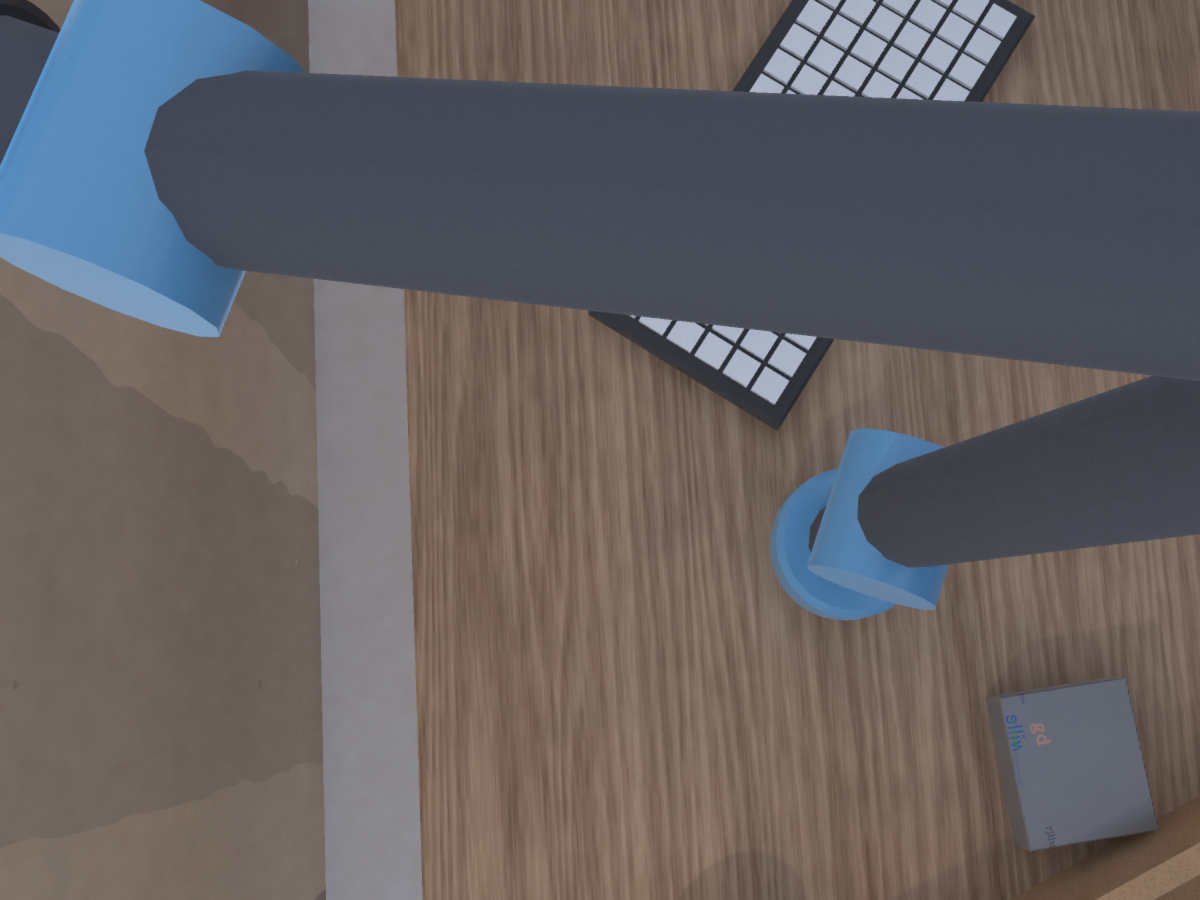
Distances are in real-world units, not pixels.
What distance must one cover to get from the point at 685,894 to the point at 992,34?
0.54 m

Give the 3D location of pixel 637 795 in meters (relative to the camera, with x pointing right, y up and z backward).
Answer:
(0.021, -0.193, -0.774)

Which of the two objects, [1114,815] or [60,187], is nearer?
[60,187]

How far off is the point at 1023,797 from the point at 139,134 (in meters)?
0.60

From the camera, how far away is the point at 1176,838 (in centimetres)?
72.4

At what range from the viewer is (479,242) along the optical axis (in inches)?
11.62

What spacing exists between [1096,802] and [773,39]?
475 millimetres

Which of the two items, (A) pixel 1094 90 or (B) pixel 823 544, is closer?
(B) pixel 823 544

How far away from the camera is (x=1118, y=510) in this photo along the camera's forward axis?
1.352ft

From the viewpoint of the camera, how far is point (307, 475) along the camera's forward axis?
5.219 feet

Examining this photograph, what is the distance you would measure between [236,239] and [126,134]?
0.04 meters

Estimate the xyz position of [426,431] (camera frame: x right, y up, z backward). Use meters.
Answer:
(-0.101, 0.011, -0.808)

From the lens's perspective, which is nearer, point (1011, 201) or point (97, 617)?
point (1011, 201)

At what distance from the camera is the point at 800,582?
76.0 centimetres

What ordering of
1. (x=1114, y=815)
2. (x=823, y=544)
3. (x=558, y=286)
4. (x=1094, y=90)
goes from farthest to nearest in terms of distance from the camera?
(x=1094, y=90), (x=1114, y=815), (x=823, y=544), (x=558, y=286)

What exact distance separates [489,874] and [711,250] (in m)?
0.57

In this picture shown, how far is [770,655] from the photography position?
2.585 ft

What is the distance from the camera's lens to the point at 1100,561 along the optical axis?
0.80m

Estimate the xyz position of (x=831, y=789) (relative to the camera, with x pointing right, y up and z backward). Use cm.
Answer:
(12.9, -19.0, -77.6)

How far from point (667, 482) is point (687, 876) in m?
0.22

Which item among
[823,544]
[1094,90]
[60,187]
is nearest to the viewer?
[60,187]

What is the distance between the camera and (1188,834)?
721mm

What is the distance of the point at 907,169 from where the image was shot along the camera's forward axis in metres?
0.26
